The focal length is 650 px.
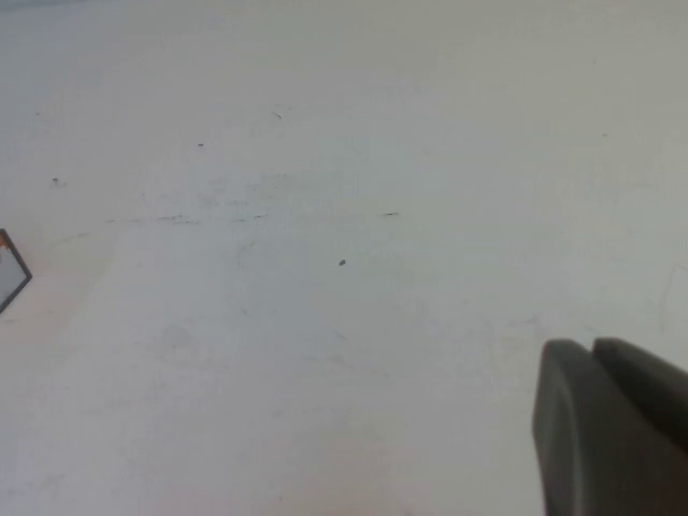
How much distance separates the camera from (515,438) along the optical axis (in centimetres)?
27.3

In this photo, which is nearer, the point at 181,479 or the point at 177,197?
the point at 181,479

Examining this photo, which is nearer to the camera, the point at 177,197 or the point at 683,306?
the point at 683,306

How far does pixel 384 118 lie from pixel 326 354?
0.711ft

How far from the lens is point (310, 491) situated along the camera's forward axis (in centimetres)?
26.7

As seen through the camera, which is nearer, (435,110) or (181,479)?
(181,479)

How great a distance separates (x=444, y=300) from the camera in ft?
1.08

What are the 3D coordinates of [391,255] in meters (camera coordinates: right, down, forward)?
(0.028, -0.009, 0.360)

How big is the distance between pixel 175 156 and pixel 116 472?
0.25m

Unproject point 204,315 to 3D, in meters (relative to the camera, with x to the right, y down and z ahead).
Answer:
(-0.072, 0.023, 0.344)

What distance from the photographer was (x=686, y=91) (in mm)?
438

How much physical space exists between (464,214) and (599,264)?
8.0 centimetres

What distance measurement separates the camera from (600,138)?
41.3 cm

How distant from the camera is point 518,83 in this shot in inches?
18.83

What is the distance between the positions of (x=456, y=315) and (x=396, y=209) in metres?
0.09

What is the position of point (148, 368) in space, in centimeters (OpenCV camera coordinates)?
(-9.5, 4.7, 32.2)

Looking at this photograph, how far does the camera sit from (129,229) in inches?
15.90

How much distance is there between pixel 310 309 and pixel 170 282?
8.4cm

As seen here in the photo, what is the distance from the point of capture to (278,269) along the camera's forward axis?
0.36 metres

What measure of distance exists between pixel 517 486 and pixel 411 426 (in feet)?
0.16

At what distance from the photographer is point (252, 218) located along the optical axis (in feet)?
1.30
